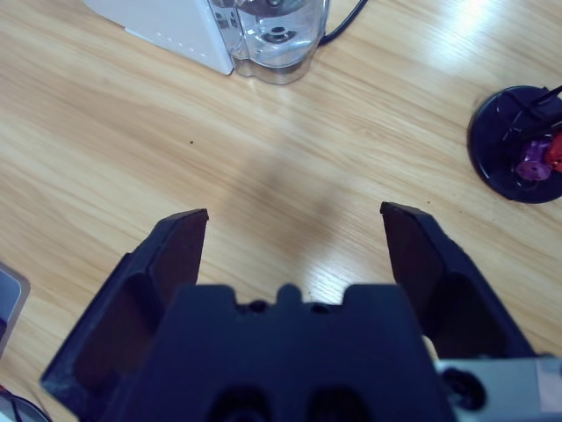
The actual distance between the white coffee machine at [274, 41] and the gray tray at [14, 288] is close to 326 mm.
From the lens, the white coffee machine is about 201 mm away.
